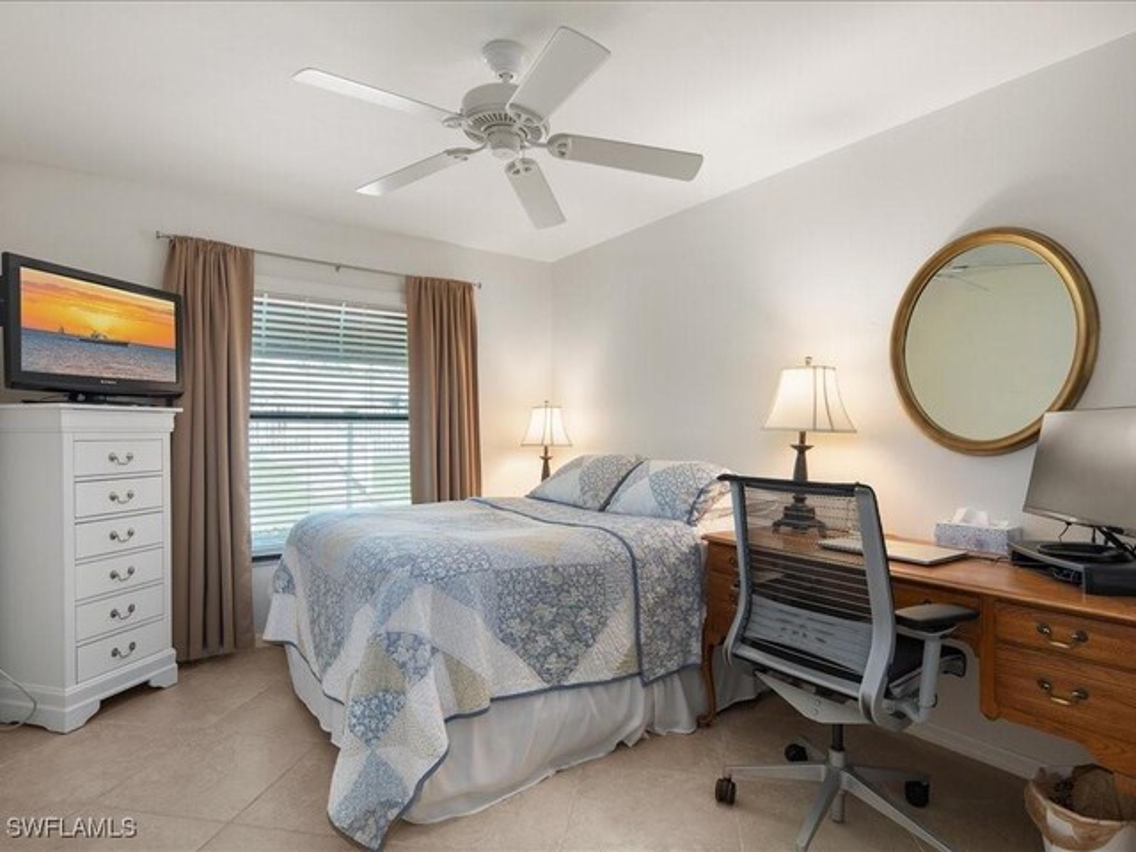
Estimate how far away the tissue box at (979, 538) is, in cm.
215.8
